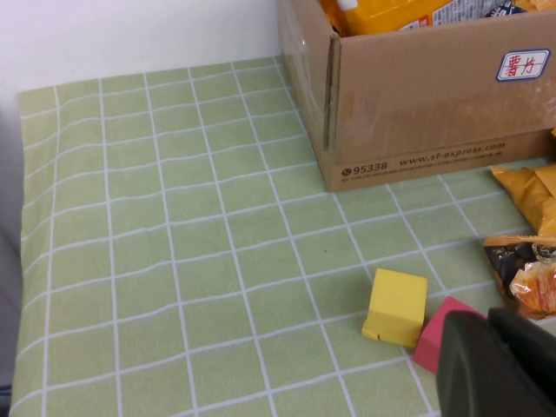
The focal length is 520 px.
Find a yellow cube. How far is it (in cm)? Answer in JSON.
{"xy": [398, 297], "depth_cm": 36.8}
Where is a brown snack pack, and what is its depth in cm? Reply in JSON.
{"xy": [522, 260], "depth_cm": 39.9}
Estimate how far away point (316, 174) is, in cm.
50.6
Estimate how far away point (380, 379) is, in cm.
36.8
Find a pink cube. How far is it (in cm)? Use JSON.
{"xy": [427, 349], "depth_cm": 35.3}
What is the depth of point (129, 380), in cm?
37.2
